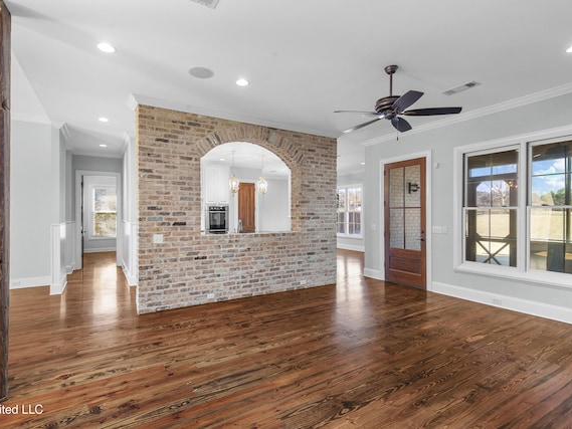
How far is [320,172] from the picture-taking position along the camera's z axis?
547cm

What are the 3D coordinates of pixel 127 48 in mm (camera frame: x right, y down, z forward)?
(-1451, -1512, 2743)

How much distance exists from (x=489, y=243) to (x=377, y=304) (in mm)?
1901

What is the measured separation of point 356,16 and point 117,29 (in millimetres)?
1918

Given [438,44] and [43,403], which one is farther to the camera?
[438,44]

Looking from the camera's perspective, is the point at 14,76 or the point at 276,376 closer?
the point at 276,376

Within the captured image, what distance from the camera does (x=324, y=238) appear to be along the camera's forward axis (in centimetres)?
552

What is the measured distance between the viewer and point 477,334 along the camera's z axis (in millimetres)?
3371

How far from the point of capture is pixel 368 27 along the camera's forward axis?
249 cm

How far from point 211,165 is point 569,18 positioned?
783 cm

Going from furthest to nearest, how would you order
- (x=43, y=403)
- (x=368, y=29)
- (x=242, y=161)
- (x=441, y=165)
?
(x=242, y=161) → (x=441, y=165) → (x=368, y=29) → (x=43, y=403)

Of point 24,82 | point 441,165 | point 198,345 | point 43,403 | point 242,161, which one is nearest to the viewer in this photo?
point 43,403

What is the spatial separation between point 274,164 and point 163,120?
5.62 metres

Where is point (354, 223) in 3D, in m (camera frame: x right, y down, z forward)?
(2.44, 0.33, 11.09)

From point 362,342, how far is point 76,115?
512 cm

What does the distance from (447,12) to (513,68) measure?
1.48m

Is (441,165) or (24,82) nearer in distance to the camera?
(24,82)

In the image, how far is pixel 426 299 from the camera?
4.68 metres

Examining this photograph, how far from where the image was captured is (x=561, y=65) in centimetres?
321

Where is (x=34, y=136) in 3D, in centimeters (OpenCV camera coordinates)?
(-420, -131, 497)

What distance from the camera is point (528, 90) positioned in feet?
12.6

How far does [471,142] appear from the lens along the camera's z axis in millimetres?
4639

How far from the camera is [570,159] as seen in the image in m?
3.84
